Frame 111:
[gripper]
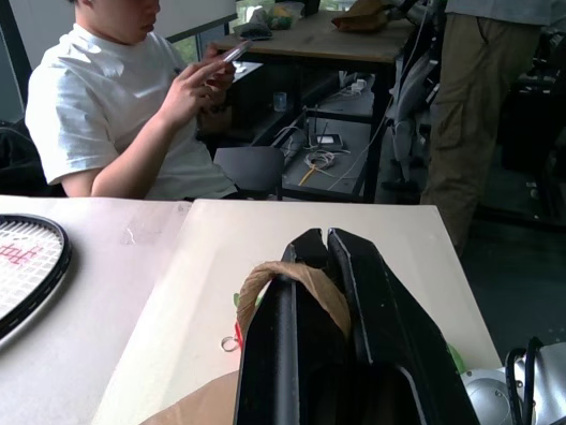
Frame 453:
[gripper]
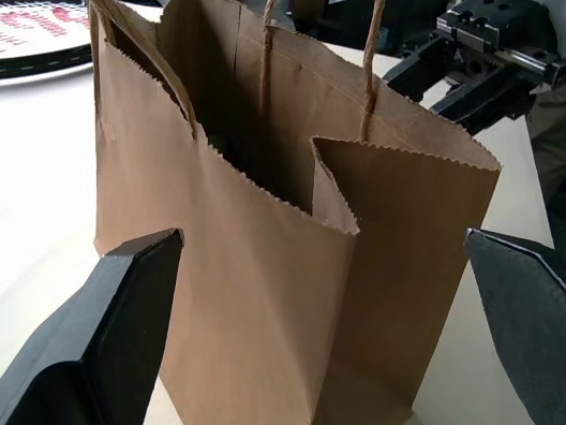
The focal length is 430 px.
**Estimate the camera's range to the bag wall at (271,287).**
Around 11.6 centimeters

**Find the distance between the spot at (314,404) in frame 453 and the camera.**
Around 11.7 centimeters

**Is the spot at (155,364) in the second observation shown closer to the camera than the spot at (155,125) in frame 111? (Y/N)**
Y

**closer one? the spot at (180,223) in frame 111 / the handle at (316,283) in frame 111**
The handle at (316,283) in frame 111

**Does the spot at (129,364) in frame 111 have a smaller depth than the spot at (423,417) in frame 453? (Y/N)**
N

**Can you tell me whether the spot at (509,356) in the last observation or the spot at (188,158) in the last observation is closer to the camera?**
The spot at (509,356) in the last observation

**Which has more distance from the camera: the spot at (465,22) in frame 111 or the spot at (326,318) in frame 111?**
The spot at (465,22) in frame 111

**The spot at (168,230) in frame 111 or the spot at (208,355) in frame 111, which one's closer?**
The spot at (208,355) in frame 111

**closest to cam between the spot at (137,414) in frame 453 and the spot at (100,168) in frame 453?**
The spot at (137,414) in frame 453

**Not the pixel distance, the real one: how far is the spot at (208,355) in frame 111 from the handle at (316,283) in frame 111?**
Around 38.5 centimeters

